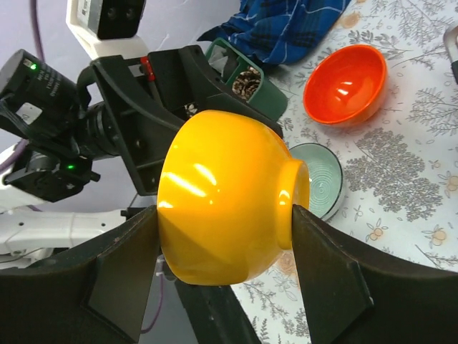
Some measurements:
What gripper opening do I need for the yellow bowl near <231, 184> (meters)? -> Approx. 0.066 m
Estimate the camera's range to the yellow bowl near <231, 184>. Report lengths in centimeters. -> Approx. 13.2 cm
